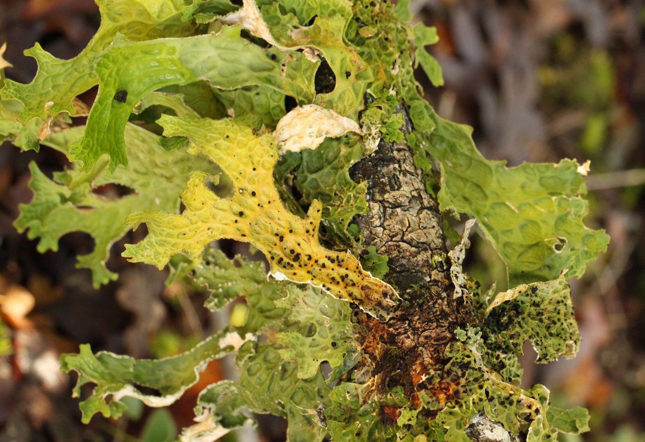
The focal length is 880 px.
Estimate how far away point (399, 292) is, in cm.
21.9
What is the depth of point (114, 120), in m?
0.211
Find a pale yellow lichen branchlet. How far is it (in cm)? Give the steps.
Position in the image: (251, 217)
Edge pixels: (160, 123), (392, 306)
Size in pixels = √((392 − 160)² + (306 − 123)²) = 295 px
Actual size ≈ 7.2 cm
Distance from the camera = focal length × actual size / size in pixels = 880 × 7.2 / 295 = 21.5 cm
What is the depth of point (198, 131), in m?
0.213
